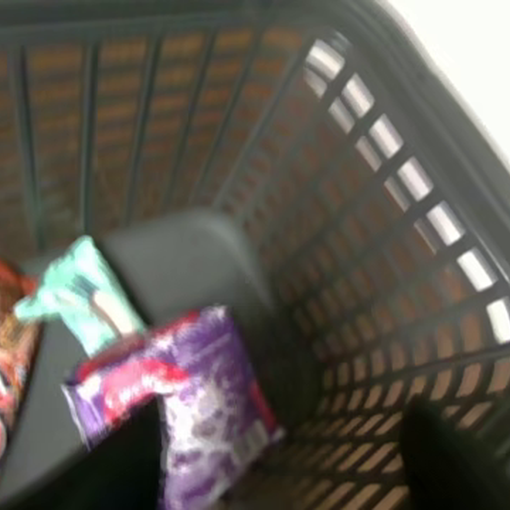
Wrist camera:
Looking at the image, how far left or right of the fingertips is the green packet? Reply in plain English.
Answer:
The sideways correction needed to align the end effector with the green packet is 15.7 centimeters left.
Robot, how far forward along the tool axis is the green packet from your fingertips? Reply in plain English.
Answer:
The green packet lies ahead of the gripper tips, along the gripper axis, by 23.2 centimeters.
